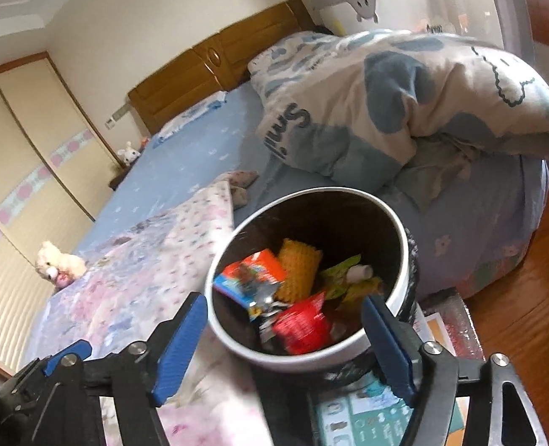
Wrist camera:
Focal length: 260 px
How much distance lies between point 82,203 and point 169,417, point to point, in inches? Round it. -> 90 in
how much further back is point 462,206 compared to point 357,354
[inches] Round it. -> 8 in
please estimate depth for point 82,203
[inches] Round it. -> 71 in
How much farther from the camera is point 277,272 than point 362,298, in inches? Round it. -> 2 in
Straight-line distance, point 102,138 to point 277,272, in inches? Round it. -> 111 in
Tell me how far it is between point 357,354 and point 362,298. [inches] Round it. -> 3 in
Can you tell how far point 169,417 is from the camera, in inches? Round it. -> 7 in
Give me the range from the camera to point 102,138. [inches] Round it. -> 87 in
